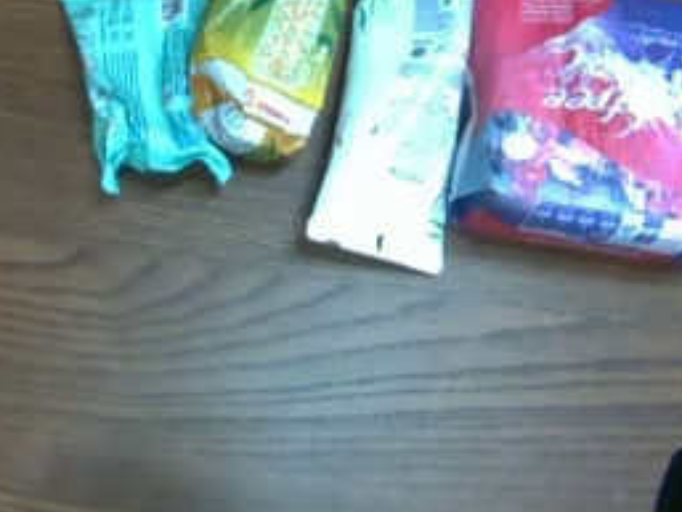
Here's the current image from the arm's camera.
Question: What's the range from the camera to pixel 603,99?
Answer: 39.8 centimeters

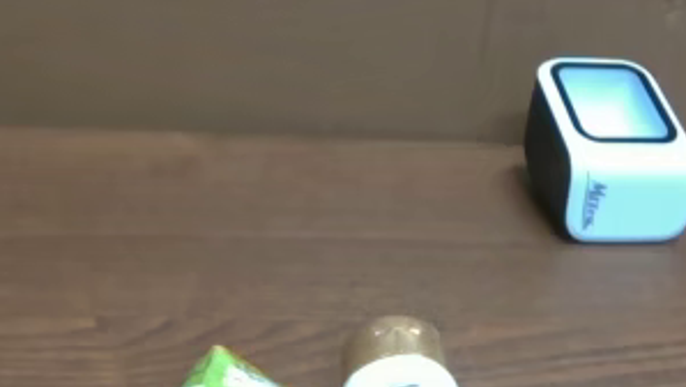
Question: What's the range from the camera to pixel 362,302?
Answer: 42.2 centimeters

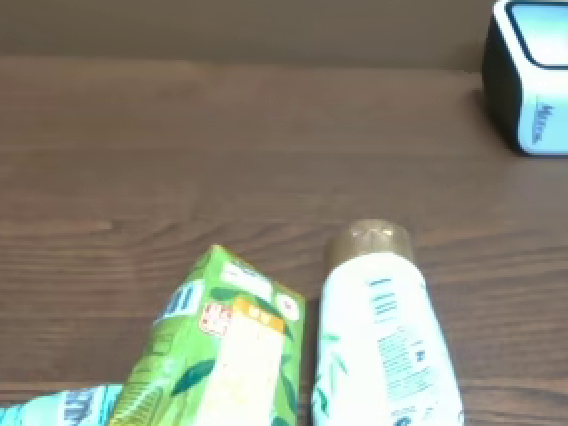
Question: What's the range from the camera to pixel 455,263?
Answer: 38.2 centimeters

